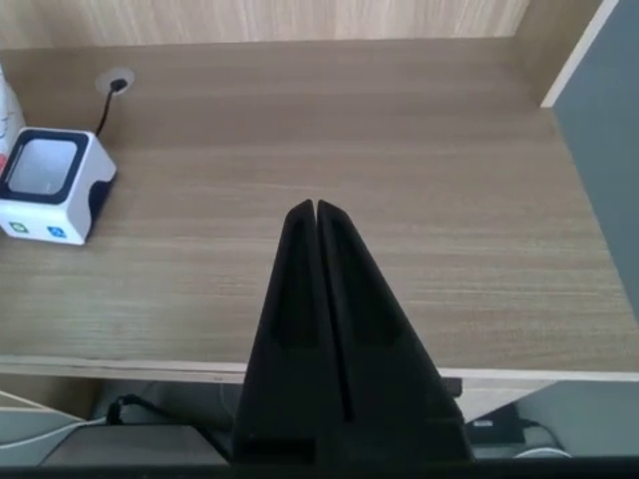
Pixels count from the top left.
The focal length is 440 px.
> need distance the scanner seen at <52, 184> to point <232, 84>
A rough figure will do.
27 cm
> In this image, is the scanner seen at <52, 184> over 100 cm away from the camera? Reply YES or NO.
NO
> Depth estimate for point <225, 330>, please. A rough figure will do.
40 cm
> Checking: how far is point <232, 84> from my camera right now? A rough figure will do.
58 cm
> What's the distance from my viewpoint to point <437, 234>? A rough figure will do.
47 cm
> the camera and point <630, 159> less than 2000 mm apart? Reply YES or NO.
YES
